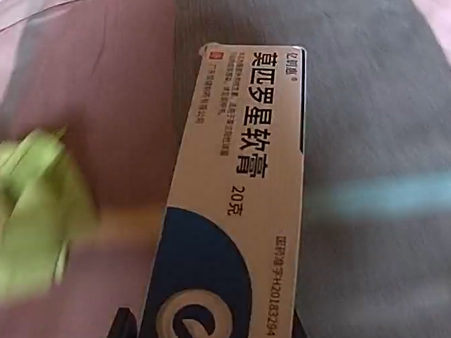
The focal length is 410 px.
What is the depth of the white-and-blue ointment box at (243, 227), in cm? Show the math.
Actual span ≈ 3.8 cm
Edges: (163, 218), (300, 235)
Span in the image = sqrt((300 - 163)^2 + (235 - 218)^2) = 138 px
Distance from the camera = focal length * actual span / span in the image = 410 * 3.8 / 138 = 11.3 cm
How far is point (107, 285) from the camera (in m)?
0.16
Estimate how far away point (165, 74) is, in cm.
20.9
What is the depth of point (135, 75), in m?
0.21
